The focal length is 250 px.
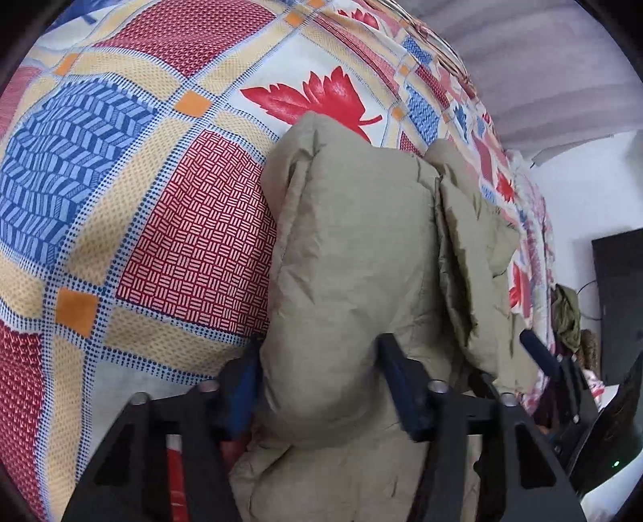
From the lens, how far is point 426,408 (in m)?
0.07

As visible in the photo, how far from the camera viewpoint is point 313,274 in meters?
0.09

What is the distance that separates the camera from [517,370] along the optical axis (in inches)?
14.71

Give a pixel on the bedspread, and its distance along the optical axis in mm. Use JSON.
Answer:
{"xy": [120, 200], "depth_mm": 73}

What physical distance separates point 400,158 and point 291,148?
0.12 metres

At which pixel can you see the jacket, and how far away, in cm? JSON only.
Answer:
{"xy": [354, 257], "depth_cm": 10.4}

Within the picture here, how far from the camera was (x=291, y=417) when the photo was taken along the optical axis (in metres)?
0.08

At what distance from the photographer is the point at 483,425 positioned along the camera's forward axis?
0.200 ft

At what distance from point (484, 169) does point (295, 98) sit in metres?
0.52

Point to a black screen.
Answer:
(619, 304)

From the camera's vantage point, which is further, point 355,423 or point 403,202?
point 403,202

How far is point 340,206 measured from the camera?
0.10m

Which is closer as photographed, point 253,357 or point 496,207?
point 253,357

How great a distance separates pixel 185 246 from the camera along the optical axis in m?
0.10

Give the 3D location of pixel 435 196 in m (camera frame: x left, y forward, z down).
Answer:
(-0.086, 0.170, -0.060)

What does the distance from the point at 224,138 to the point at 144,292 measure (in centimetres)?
8.9

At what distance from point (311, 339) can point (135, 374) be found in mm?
76

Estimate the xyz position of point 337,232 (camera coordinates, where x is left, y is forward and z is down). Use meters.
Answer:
(-0.006, 0.101, -0.017)

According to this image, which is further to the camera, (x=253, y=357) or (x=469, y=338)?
(x=469, y=338)

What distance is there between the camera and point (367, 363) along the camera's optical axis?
0.10 m
